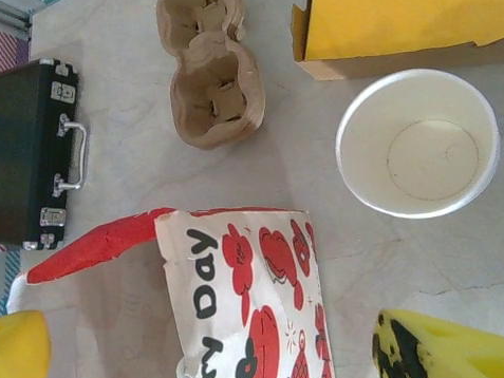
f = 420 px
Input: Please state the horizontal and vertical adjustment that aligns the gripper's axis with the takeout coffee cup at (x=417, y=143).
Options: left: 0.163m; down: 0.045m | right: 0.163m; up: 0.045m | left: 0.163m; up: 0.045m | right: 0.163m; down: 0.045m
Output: right: 0.163m; down: 0.045m
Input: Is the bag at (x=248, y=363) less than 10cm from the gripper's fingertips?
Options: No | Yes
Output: No
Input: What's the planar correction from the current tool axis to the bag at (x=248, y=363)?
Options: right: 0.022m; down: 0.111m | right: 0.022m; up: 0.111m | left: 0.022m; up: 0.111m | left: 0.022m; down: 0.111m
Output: right: 0.022m; down: 0.111m
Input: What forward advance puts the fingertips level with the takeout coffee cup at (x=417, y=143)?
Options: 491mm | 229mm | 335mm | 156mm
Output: 229mm
